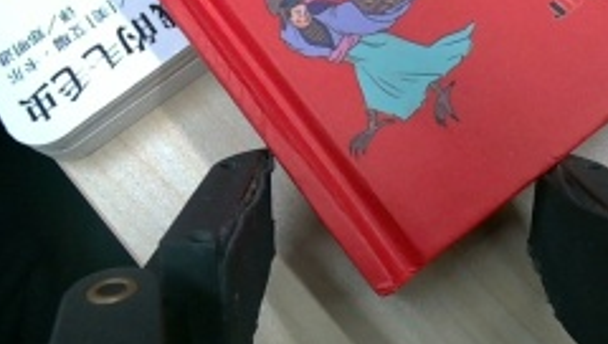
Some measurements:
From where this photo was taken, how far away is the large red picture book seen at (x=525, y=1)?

The large red picture book seen at (x=525, y=1) sits 83 mm from the camera.

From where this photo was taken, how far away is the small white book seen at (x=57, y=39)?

The small white book seen at (x=57, y=39) sits 123 mm from the camera.

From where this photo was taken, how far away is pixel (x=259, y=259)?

Pixel (x=259, y=259) sits 85 mm from the camera.

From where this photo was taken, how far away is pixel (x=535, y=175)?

Pixel (x=535, y=175) sits 80 mm from the camera.

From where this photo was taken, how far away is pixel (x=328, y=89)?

Pixel (x=328, y=89) sits 86 mm from the camera.

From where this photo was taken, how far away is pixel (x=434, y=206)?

Pixel (x=434, y=206) sits 81 mm from the camera.

